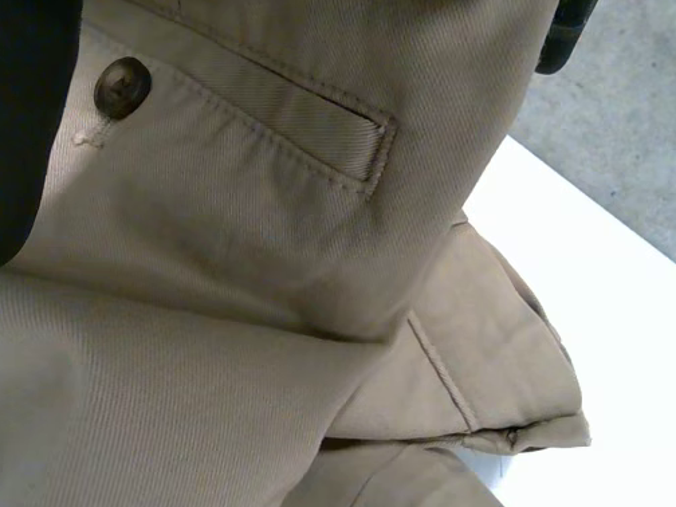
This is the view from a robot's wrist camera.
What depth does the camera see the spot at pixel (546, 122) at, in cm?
60.3 centimetres or so.
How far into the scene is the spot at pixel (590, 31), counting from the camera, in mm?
Its depth is about 550 millimetres.
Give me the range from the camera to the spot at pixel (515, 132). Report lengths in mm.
625 millimetres from the camera.
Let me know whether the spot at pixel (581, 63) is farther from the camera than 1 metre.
no
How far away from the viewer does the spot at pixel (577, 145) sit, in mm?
Estimated at 598 millimetres.
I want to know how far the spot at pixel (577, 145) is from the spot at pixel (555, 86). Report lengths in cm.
Roughly 6.9 centimetres.
